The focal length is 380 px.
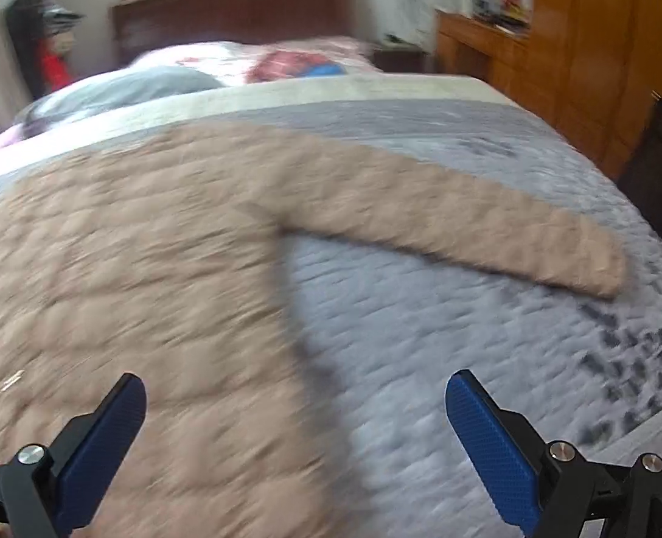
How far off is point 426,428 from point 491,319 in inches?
5.04

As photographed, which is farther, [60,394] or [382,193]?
[382,193]

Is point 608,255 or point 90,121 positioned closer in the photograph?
point 608,255

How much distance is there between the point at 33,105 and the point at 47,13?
1.39 meters

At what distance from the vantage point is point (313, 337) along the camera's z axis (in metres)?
0.33

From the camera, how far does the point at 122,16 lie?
209.0 cm

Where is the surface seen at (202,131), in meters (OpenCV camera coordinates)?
(-0.213, -0.232, 0.570)

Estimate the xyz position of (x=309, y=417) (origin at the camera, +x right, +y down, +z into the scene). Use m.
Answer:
(-0.015, 0.115, 0.273)

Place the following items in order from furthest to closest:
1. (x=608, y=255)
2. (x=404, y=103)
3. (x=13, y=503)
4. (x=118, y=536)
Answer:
(x=404, y=103) → (x=608, y=255) → (x=118, y=536) → (x=13, y=503)

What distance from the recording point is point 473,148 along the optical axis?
55.5 cm

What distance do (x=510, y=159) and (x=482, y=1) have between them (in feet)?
10.13

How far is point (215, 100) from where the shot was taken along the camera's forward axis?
74.9 centimetres

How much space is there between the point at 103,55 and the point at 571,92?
3.29 meters

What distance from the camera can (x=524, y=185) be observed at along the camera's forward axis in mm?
482

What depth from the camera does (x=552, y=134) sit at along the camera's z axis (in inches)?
24.14

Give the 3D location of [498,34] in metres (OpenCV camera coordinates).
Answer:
(1.165, -1.546, 1.948)

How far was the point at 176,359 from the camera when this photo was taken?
0.29m

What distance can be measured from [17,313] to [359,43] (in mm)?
2794

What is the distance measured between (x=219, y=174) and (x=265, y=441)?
362 millimetres

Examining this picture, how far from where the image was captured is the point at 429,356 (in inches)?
12.15

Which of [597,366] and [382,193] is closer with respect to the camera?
[597,366]

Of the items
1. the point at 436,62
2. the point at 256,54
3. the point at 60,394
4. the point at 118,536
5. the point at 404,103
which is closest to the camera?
the point at 118,536

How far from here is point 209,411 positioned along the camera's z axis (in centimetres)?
26.1
